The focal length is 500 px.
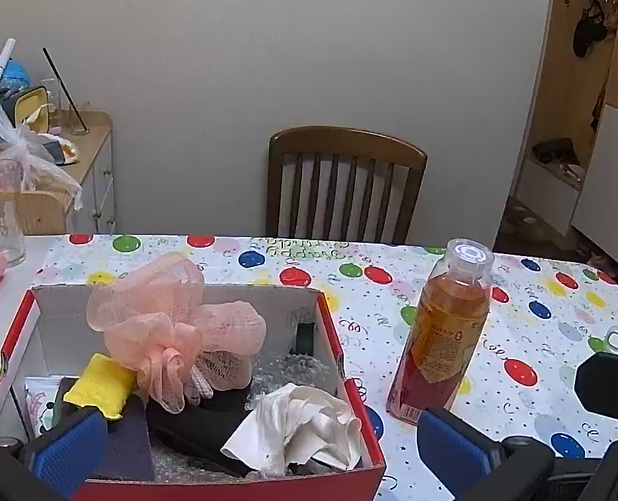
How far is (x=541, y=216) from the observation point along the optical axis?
2.986 m

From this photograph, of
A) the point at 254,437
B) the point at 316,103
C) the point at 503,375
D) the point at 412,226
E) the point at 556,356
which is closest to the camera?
the point at 254,437

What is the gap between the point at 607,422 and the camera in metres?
0.485

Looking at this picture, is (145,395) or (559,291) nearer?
(145,395)

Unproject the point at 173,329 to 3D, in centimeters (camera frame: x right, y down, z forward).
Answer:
(-9.6, 5.5, 33.9)

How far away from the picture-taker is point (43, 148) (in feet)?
2.561

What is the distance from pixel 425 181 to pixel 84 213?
1016mm

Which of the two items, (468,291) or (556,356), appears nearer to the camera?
(468,291)

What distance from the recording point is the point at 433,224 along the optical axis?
1584 millimetres

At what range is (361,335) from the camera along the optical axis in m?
0.581

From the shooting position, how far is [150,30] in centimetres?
112.6

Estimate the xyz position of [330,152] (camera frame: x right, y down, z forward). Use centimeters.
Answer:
(6.2, -27.3, 135.6)

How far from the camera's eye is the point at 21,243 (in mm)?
621

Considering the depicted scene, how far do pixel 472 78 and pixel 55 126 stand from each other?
116.7cm

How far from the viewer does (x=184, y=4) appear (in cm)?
111.6

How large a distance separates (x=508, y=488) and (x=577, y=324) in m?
0.710

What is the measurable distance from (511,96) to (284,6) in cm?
75.0

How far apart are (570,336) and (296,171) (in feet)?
3.009

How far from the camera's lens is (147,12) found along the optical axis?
1.103 meters

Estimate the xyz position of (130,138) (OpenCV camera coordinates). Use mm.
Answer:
(-472, -309, 1247)

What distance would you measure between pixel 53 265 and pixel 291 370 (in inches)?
16.27

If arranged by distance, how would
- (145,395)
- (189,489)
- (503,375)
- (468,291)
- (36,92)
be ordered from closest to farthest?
(189,489), (145,395), (468,291), (503,375), (36,92)

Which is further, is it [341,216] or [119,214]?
[341,216]
